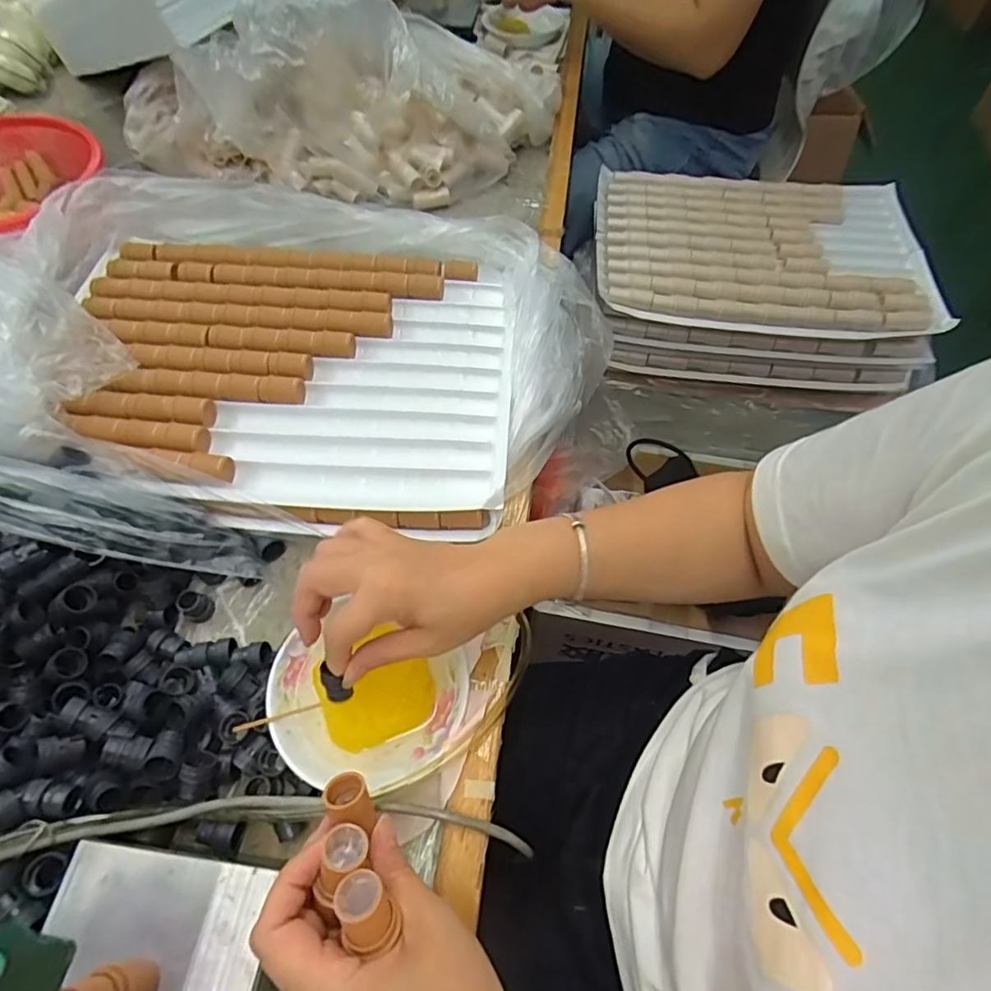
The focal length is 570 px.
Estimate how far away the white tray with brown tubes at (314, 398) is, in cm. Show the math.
Endpoints: (64, 407), (508, 429)
True span ≈ 41.2 cm
Span in the image = √((508 − 64)² + (429 − 407)²) = 445 px
Distance from the camera = focal length × true span / span in the image = 570 × 41.2 / 445 = 52.8 cm
